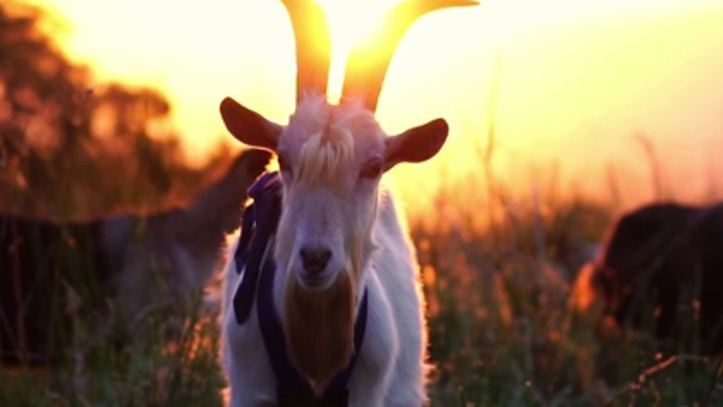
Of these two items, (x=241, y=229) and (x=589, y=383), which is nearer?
(x=241, y=229)

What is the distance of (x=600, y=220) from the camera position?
11.8m

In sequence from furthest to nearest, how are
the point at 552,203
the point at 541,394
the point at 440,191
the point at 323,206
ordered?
1. the point at 552,203
2. the point at 440,191
3. the point at 541,394
4. the point at 323,206

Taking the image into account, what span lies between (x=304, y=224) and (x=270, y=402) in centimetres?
69

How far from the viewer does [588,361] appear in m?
7.22

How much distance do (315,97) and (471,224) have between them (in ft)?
14.3

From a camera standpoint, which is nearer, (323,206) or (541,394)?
(323,206)

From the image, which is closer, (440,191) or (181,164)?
(440,191)

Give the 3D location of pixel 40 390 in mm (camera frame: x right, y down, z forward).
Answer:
(-1166, 680, 5886)

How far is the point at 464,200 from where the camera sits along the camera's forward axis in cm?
869

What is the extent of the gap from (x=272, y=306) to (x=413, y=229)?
4804 millimetres

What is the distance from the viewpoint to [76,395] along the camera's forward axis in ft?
18.4

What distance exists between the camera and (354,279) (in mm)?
4233

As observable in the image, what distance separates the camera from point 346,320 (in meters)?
4.29

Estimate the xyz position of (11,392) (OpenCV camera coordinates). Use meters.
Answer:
(-1.28, 0.69, 5.92)

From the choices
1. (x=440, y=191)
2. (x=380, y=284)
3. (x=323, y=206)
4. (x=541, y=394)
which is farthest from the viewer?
(x=440, y=191)

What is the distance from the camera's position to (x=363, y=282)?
4.38 meters

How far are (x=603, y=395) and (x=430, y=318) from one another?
3.65ft

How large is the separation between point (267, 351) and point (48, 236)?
3192 millimetres

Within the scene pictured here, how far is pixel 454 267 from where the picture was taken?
8008 mm

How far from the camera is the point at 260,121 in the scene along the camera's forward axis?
168 inches

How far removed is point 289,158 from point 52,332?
2.36 metres

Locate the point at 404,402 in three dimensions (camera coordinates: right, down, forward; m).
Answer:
(0.13, 0.61, 4.94)
